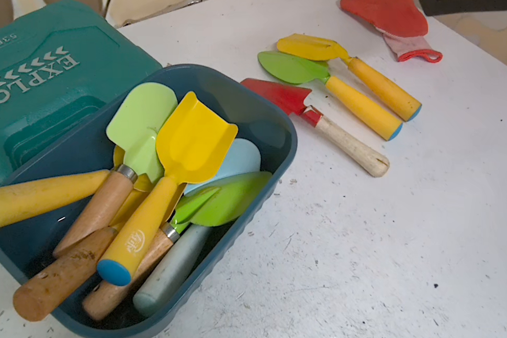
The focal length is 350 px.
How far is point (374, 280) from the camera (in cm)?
32.4
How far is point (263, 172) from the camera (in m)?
0.350
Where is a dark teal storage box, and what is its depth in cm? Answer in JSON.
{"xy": [21, 244], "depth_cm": 27.1}
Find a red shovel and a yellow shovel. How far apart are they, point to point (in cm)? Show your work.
Red shovel: at (286, 96), depth ≈ 41.6 cm
Yellow shovel: at (311, 48), depth ≈ 47.9 cm
Gap in the image plane ≈ 8.7 cm
Depth gap = 47.9 − 41.6 = 6.3 cm
Total distance = √(gap in the image plane² + depth gap²) = √(8.7² + 6.3²) = 10.7 cm
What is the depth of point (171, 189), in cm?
31.0
